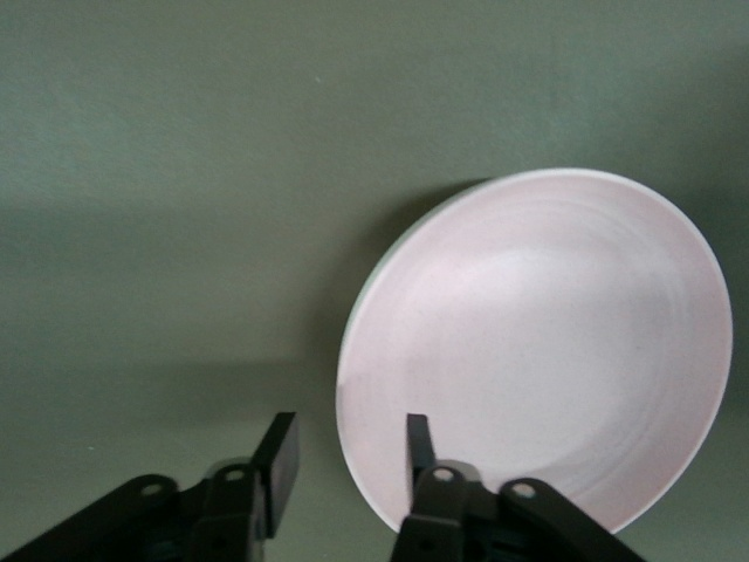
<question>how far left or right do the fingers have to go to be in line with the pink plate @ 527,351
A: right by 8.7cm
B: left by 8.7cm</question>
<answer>A</answer>
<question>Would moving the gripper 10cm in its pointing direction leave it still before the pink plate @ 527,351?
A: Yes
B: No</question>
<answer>B</answer>
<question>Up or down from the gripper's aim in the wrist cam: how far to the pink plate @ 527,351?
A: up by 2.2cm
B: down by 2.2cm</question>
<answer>A</answer>
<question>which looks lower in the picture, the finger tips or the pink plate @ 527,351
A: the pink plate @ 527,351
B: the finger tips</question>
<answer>B</answer>
